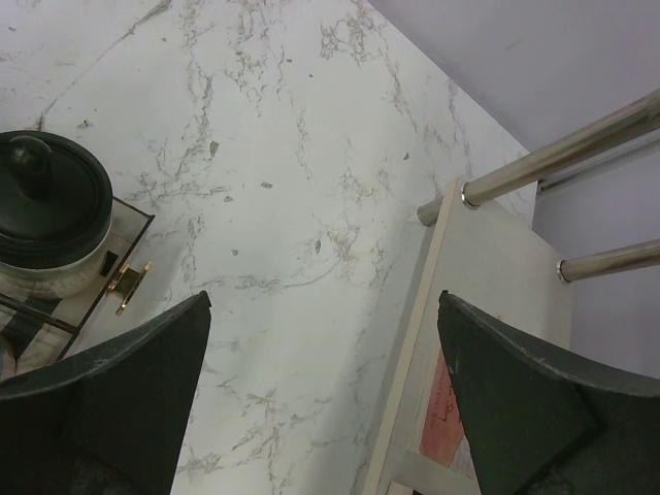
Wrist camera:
the jar @ (x=56, y=188) depth along approach from the gripper tips = 2.3 in
lateral correction for the jar @ (x=56, y=188) = left
